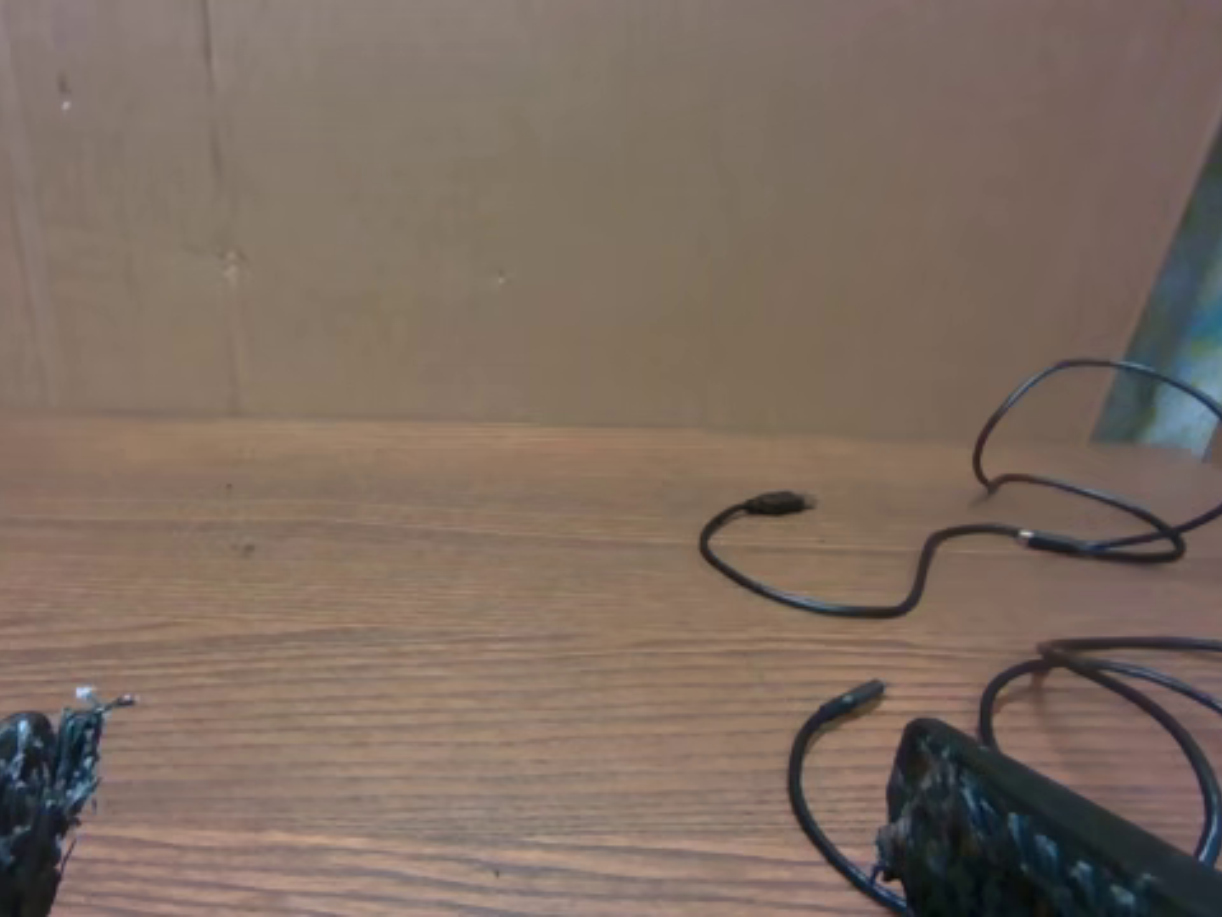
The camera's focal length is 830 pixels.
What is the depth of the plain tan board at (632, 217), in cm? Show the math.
Physical span ≈ 64.8 cm
Edge pixels: (238, 217), (1174, 217)
Span in pixels = 1174 - 238 = 936 px
Distance from the camera = focal length · physical span / span in pixels = 830 · 64.8 / 936 = 57.5 cm
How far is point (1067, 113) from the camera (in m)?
0.537
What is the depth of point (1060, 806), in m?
0.070
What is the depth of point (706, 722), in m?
0.355
